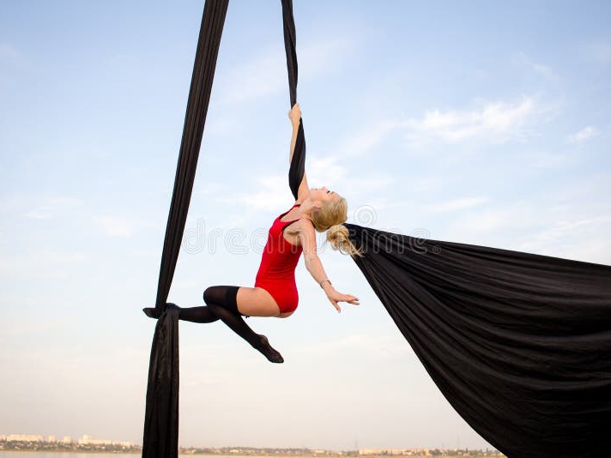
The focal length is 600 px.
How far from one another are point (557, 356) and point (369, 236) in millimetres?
1376

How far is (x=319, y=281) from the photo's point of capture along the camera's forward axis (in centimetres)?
361

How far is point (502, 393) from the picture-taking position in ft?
11.5

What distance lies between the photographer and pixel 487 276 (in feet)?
12.2

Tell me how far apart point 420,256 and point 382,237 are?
30 cm

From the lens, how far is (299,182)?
4153 mm

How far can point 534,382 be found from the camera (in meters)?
3.49

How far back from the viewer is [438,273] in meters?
3.82

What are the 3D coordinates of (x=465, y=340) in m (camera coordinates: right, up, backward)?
(0.97, -0.68, -3.64)

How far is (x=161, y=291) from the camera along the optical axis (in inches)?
153

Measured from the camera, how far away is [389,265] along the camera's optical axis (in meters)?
3.96

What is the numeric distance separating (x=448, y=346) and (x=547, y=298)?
0.66m

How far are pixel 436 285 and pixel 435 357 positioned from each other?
0.45 meters

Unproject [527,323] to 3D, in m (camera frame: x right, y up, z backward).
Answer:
(1.32, -0.57, -3.57)

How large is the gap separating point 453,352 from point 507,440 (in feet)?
1.88

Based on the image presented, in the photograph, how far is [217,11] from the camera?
4.05 m

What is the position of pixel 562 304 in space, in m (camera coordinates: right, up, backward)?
(1.52, -0.44, -3.53)

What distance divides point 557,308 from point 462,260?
618mm
